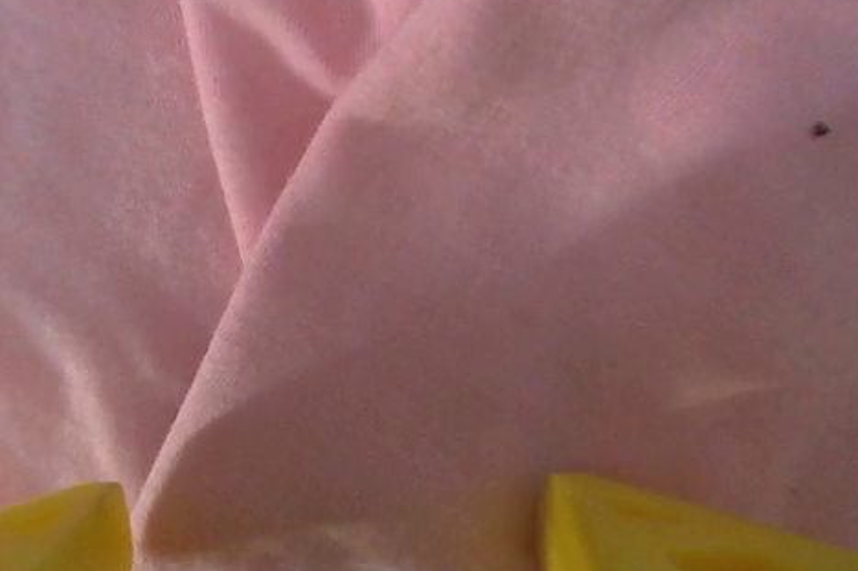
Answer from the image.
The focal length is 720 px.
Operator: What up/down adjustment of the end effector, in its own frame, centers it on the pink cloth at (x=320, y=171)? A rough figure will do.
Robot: Up 0.04 m.
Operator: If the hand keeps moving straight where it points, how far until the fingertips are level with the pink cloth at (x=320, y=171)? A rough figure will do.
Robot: 0.01 m.
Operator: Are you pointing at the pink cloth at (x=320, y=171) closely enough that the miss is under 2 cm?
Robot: nope
